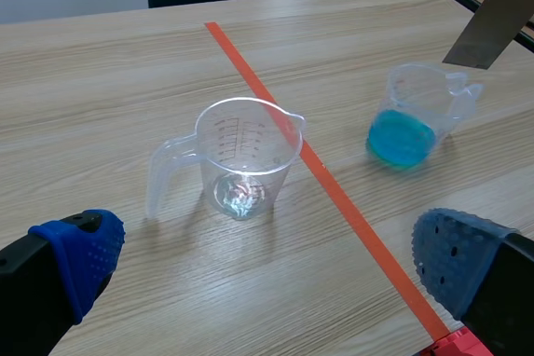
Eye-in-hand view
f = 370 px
[INFO] width of the blue cup located at <414, 119> in scene: 8 cm
[INFO] the blue cup located at <414, 119> measured length: 11 cm
[INFO] the blue cup located at <414, 119> distance from lens: 38 cm
